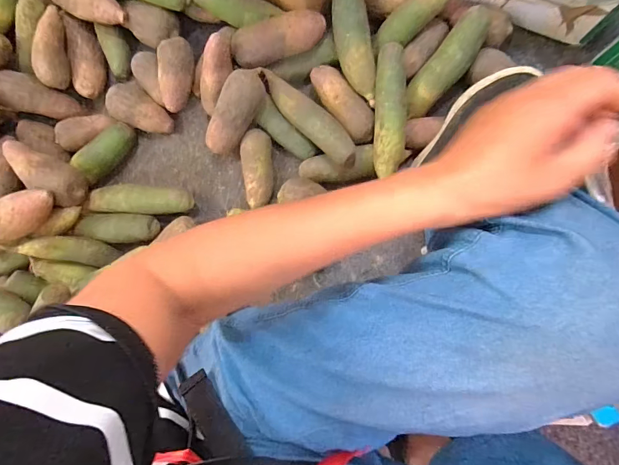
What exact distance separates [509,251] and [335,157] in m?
0.40

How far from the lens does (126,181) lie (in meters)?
0.74

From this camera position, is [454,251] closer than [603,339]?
No

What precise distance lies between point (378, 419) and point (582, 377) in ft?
0.40

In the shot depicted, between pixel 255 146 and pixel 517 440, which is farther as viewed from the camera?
pixel 255 146

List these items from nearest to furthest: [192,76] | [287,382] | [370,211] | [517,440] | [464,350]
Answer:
[464,350], [370,211], [287,382], [517,440], [192,76]

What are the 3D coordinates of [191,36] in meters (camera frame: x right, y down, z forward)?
(-0.228, -0.379, 0.705)

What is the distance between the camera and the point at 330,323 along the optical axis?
0.937 feet

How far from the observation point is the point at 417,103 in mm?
612

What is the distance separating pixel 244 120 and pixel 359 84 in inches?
7.87

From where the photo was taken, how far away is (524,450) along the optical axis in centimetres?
46.5

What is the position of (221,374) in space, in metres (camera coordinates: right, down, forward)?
(-0.075, 0.120, 0.318)

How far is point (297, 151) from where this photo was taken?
65.0 cm

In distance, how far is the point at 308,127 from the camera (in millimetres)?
608

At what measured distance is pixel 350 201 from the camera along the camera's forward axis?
24.5 cm

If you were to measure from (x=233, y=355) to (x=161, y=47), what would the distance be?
1.941 ft

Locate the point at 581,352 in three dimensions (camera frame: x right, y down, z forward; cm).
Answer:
(13.5, 5.9, 18.4)

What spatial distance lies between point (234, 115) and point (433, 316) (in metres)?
0.49

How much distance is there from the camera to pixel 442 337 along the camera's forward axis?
0.729 ft

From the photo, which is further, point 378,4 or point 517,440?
point 378,4

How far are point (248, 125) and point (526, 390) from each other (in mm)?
562

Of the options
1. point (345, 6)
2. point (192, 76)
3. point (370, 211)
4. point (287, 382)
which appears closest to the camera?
point (370, 211)

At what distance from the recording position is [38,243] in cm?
63.5
